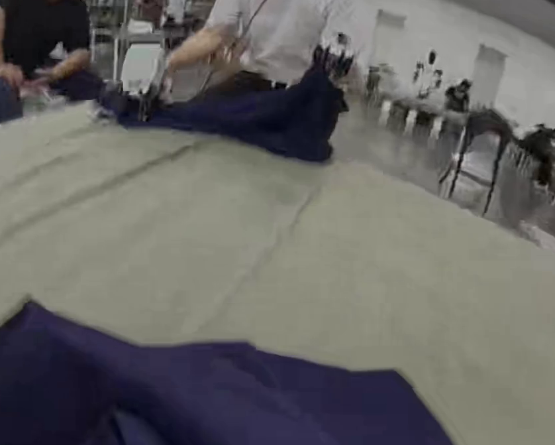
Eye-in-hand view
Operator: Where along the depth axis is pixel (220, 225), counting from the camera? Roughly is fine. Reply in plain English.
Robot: Maybe 50 centimeters.
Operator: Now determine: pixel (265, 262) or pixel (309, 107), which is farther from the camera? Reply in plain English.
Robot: Pixel (309, 107) is the farther one.
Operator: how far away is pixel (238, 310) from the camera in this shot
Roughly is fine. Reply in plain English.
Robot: Estimated at 36 centimeters.
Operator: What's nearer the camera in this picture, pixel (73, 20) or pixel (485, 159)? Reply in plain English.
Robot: It looks like pixel (73, 20) is nearer.
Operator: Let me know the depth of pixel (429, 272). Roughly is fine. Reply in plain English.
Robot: Pixel (429, 272) sits about 54 centimeters away.
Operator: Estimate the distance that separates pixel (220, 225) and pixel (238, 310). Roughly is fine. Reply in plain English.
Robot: Somewhere around 17 centimeters.
